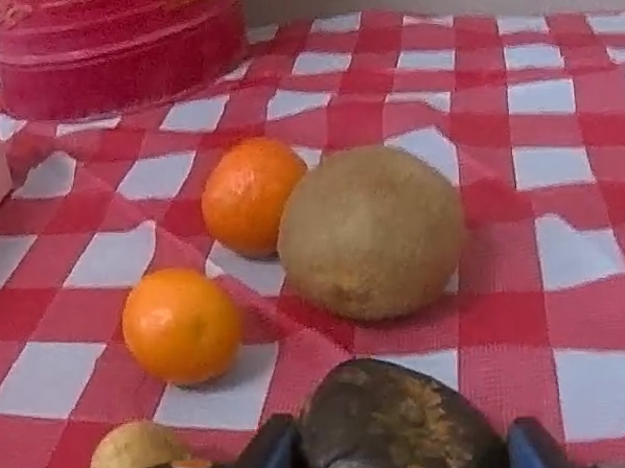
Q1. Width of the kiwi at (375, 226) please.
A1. 5.0 cm

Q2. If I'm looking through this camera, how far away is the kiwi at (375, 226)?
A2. 20.6 cm

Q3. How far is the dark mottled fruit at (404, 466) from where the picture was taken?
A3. 12.2 cm

